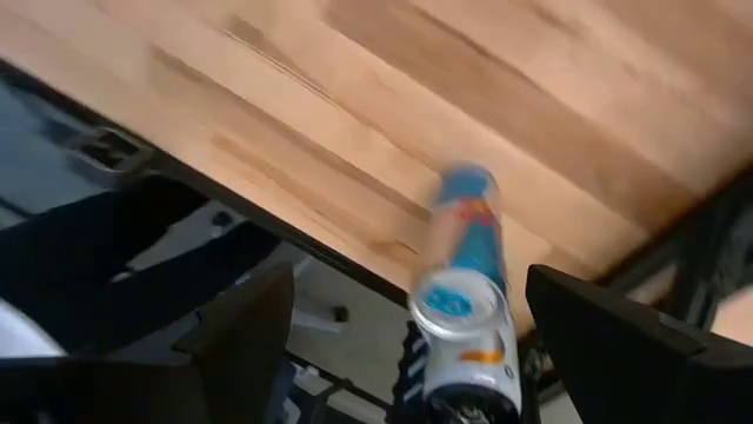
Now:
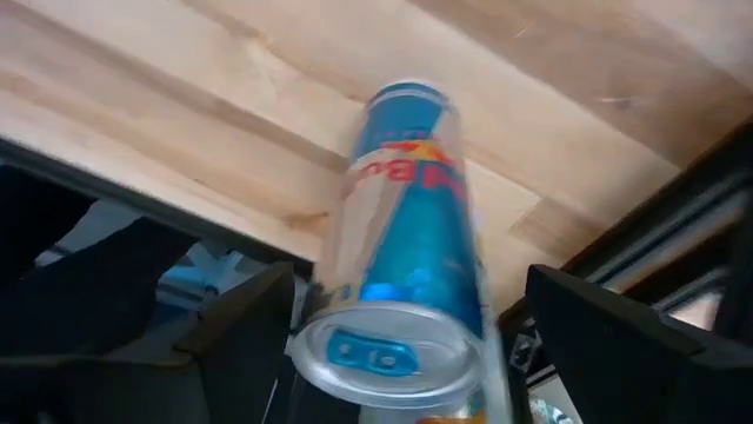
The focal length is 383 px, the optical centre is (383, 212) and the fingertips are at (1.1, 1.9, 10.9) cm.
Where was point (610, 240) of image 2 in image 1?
[601, 282]
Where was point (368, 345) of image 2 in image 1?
[450, 294]
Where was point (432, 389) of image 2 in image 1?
[476, 325]
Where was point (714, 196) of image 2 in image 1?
[662, 258]
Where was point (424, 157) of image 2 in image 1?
[477, 209]
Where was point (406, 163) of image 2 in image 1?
[468, 211]
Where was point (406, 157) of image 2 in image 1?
[468, 207]
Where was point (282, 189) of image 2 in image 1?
[374, 223]
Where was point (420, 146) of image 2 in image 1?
[475, 202]
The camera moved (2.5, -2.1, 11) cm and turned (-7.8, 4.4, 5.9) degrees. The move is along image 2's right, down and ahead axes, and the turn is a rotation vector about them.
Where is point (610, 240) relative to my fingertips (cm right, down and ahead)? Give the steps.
Match in image 1: (601, 282)
Lens distortion: small
Without the rotation = (601, 282) rotated by (7.8, -4.4, -5.9) degrees = (565, 207)
Disparity in x = 565 − 610 = -45 px
Pixels from centre = 565 − 383 = 182 px
Depth = (focal length × move right − pixels from centre × move ahead) ÷ disparity = (383 × 2.5 − 182 × 11) ÷ (-45) = (957.5 − 2002) ÷ (-45) = -1044.5 ÷ (-45) = 23.2 cm
Right of the camera ≈ 13.9 cm
Down from the camera ≈ 1.8 cm
From the fingertips = (right, down, depth) − fingertips = (13.9, 1.8, 23.2) − (1.1, 1.9, 10.9) = (12.8, -0.1, 12.3) cm
Between the fingers? no
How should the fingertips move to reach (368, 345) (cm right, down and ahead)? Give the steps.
Match in image 1: (450, 294)
Lens distortion: small
Without the rotation = (450, 294) rotated by (7.8, -4.4, -5.9) degrees = (424, 235)
Disparity in y = 235 − 345 = -110 px
Pixels from centre = 235 − 212 = 23 px
Depth = (focal length × move down − pixels from centre × move ahead) ÷ disparity = (383 × (-2.1) − 23 × 11) ÷ (-110) = (-804.3 − 253) ÷ (-110) = -1057.3 ÷ (-110) = 9.6 cm
Right of the camera = (x − centre x) × depth ÷ focal length = (368 − 383) × 9.6 ÷ 383 = -0.4 cm
Down from the camera = (y − centre y) × depth ÷ focal length = (345 − 212) × 9.6 ÷ 383 = 3.3 cm
From the fingertips = (right, down, depth) − fingertips = (-0.4, 3.3, 9.6) − (1.1, 1.9, 10.9) = (-1.5, 1.4, -1.3) cm
Between the fingers? yes
